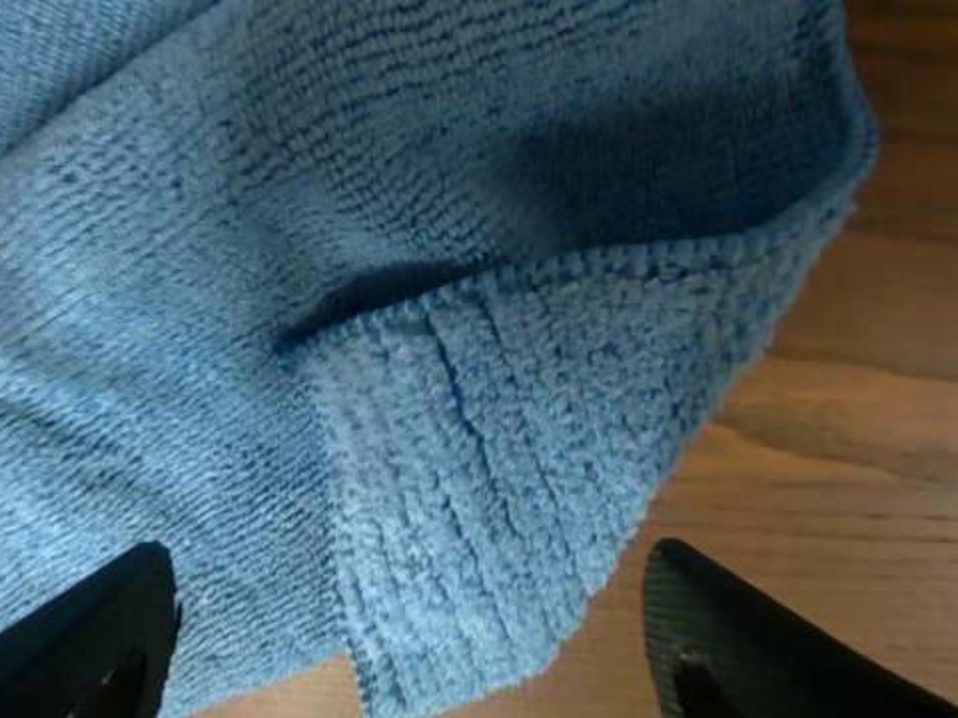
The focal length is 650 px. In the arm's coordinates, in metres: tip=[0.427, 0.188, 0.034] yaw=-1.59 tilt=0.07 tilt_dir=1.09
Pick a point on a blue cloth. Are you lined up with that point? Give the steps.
Blue cloth: at (487, 208)
Spot straight below the gripper: (413, 442)
Error right in the picture ≈ 0.012 m
Error up in the picture ≈ 0.051 m
Picture right, in the arm's axes = (cos(yaw), sin(yaw)) = (cos(-1.59), sin(-1.59)) = (-0.019, -1.000)
Picture up, in the arm's axes = (-sin(yaw), cos(yaw)) = (1.000, -0.019)
Move = error right * picture right + error up * picture up = 0.012 * (-0.019, -1.000) + 0.051 * (1.000, -0.019) = (0.051, -0.013) m
Goal = tip + move = (0.427, 0.188) + (0.051, -0.013) = (0.478, 0.175) m
Distance to move = sqrt(0.051^2 + (-0.013)^2) = 0.053 m
Lined up (within 0.02 m)? 0.053 >= 0.02, so no
